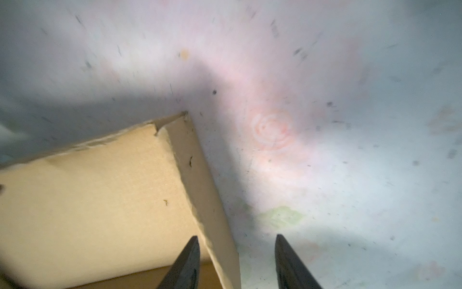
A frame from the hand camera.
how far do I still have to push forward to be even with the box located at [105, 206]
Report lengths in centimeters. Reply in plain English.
Only counting the approach direction, the box located at [105, 206] is forward of the fingertip plane by 6.3 cm.
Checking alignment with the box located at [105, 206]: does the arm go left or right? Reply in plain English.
The lateral correction needed for the box located at [105, 206] is to the left.
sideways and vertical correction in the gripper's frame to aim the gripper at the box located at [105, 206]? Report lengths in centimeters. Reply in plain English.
In the gripper frame, pointing the fingers straight at the box located at [105, 206] calls for a shift of 13.0 cm to the left and 3.3 cm down.
